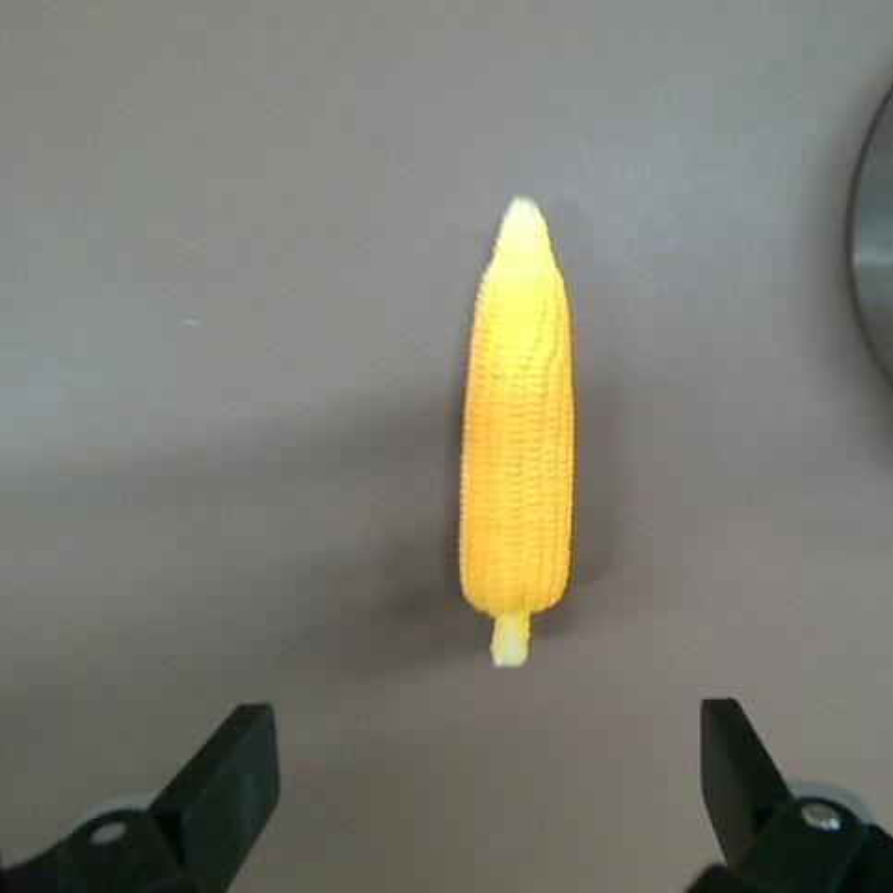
What is the fingertip distance to the corn at (519, 404)? (in mm) No need to be exact. Digits only.
149
